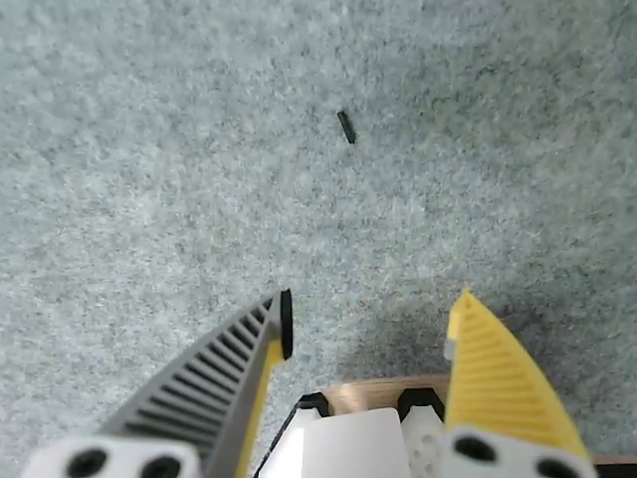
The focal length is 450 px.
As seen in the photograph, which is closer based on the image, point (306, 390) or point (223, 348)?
point (223, 348)

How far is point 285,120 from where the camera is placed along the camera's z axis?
0.589 ft

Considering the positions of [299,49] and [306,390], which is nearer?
[299,49]

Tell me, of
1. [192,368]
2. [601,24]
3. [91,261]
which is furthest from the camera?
[91,261]

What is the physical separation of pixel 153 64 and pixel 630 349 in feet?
0.79

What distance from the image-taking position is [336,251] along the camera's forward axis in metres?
0.20

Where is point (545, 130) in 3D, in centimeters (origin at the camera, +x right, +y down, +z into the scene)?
(9.1, -4.3, 17.9)

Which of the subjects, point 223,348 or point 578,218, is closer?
point 223,348

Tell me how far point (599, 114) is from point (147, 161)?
0.18 meters

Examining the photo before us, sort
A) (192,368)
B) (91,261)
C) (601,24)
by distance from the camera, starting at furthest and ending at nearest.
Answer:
(91,261), (601,24), (192,368)

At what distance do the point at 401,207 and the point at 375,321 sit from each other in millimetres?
54

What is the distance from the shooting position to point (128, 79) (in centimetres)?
17.6

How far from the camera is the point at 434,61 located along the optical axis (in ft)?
0.56

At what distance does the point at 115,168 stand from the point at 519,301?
18.3cm

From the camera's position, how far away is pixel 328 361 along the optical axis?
21.2cm

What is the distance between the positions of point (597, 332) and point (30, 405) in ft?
0.89

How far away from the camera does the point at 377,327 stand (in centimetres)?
20.6

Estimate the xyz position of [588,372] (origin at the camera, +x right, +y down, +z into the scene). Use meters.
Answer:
(0.128, 0.062, 0.212)

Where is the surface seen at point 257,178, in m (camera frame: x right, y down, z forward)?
(-0.025, -0.025, 0.186)

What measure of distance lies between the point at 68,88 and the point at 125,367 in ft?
0.41

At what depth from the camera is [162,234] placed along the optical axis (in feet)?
0.64

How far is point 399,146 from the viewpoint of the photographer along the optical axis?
182 mm

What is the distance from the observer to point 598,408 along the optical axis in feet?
0.71
